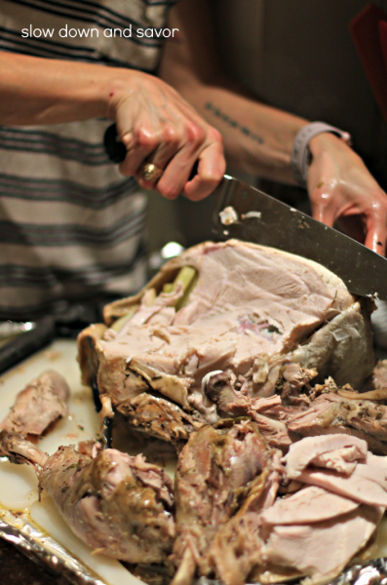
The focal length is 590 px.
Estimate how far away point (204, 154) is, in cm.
54.4
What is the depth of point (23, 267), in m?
0.725
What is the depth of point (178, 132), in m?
0.526
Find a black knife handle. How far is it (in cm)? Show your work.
Location: (121, 149)
Endpoints: (103, 140), (196, 174)
Apparent span = sqrt((196 - 103)^2 + (174 - 140)^2) = 99 px
Real span ≈ 9.1 cm
Distance from the camera = focal length * real span / apparent span = 590 * 9.1 / 99 = 54.2 cm
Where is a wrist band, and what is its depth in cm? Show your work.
Location: (304, 149)
Endpoints: (292, 171), (328, 124)
Apparent span = sqrt((328 - 292)^2 + (171 - 124)^2) = 59 px
Real span ≈ 6.2 cm
Distance from the camera = focal length * real span / apparent span = 590 * 6.2 / 59 = 62.0 cm
